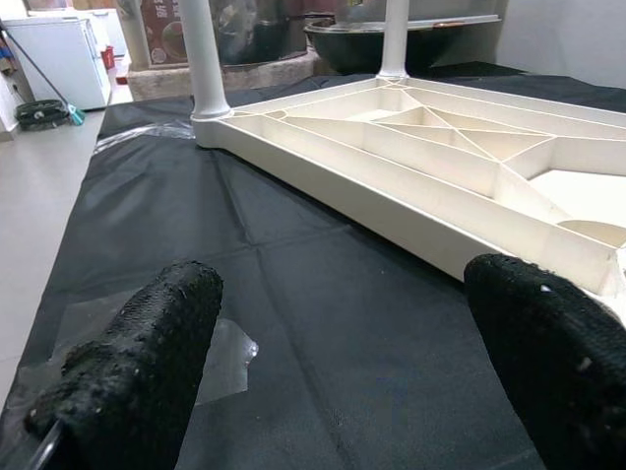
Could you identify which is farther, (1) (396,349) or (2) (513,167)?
(2) (513,167)

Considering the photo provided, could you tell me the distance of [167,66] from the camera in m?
0.997

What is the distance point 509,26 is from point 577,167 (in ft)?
2.042

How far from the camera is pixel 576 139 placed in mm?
332

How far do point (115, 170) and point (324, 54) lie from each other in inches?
23.96

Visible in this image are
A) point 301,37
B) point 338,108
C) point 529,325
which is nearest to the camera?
point 529,325

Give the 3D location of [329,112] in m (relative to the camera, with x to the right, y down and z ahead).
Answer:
(0.020, -0.148, 0.488)

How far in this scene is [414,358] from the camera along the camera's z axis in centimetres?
19.1

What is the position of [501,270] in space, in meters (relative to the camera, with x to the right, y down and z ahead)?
(0.041, 0.008, 0.086)

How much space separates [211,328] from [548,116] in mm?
412

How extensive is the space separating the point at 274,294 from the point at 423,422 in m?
0.110

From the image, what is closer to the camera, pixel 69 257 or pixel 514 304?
pixel 514 304

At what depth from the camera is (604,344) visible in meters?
0.060

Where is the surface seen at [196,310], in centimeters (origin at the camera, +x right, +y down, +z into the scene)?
(-2.4, 1.6, 8.4)

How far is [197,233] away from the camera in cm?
30.5

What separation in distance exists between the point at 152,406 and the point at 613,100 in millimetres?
690

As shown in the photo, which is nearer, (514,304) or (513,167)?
(514,304)

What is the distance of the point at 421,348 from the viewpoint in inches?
7.70

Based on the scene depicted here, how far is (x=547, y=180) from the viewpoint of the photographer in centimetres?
33.3

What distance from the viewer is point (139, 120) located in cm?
58.6

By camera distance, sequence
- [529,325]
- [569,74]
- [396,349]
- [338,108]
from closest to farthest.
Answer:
[529,325] → [396,349] → [338,108] → [569,74]

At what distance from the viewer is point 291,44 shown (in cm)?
105.2

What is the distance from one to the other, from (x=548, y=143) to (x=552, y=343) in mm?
326
